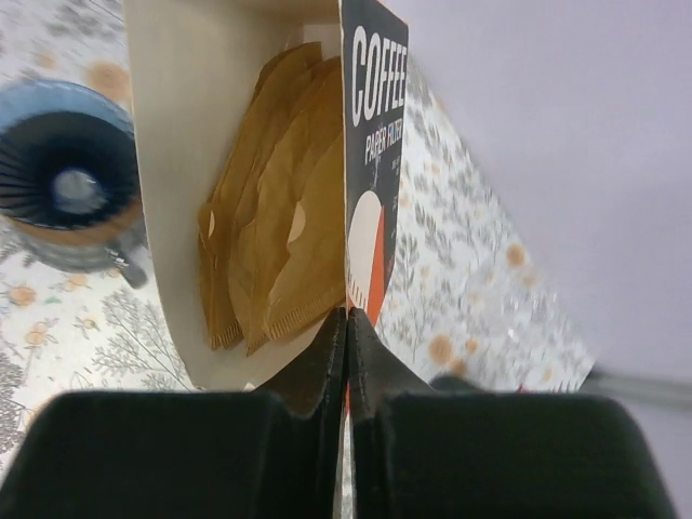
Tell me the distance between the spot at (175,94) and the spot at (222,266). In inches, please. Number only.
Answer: 2.4
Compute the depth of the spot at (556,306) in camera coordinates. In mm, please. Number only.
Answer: 690
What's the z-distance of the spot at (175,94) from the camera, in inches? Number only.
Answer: 5.2
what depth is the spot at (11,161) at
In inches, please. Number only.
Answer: 10.8
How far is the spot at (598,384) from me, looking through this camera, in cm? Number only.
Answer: 71.1
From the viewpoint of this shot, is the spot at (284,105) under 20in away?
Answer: yep
